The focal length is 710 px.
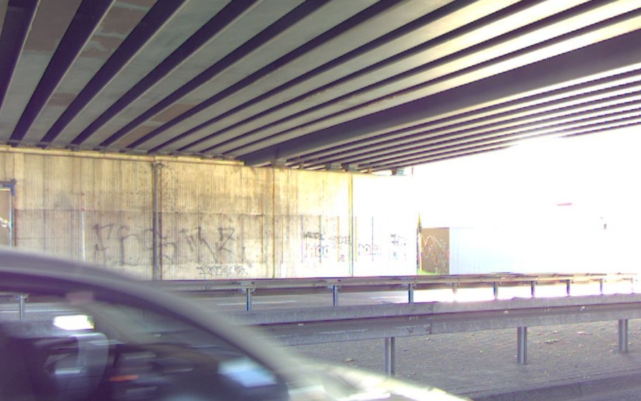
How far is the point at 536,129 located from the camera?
26291mm

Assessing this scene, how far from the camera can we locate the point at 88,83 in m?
19.5

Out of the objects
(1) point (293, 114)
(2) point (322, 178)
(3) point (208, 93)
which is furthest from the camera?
(2) point (322, 178)

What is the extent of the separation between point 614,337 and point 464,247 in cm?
2903

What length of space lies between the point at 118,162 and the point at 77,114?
582 cm

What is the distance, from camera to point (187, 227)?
91.5 ft

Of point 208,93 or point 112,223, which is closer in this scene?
point 208,93

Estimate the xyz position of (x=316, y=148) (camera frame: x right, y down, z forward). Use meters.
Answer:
(-0.25, -2.06, 29.94)

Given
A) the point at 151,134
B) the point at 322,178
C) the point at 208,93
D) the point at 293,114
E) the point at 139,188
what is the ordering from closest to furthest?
the point at 208,93 → the point at 293,114 → the point at 151,134 → the point at 139,188 → the point at 322,178

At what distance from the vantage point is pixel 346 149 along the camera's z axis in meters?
30.1

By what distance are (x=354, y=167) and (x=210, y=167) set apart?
756cm

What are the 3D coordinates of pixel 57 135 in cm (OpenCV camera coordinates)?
(-933, -223, 2431)

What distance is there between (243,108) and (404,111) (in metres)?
5.56

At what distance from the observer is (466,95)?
2054 cm

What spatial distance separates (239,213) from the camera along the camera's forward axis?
29305 mm

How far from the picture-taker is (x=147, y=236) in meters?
26.9

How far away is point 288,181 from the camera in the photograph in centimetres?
3090

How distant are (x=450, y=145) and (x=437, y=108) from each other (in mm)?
9380

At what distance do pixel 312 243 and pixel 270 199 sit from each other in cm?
286

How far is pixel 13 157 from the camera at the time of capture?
2394cm

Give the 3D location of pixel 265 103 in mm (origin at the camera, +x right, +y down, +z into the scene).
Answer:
(-1577, -2576, 19772)

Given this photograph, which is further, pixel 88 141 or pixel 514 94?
pixel 88 141

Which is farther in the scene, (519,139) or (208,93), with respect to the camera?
(519,139)
